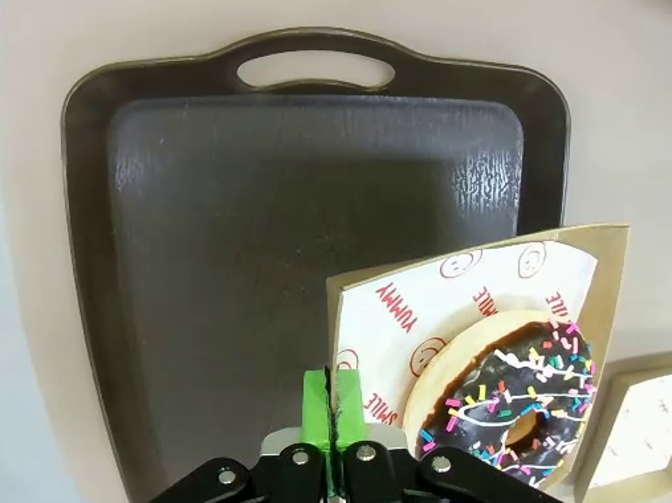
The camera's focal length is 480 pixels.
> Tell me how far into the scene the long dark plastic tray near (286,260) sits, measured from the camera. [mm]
The long dark plastic tray near (286,260) sits about 287 mm away.
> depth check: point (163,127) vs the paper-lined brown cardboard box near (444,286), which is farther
Point (163,127) is further away.
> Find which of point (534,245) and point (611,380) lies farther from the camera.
The farther one is point (611,380).
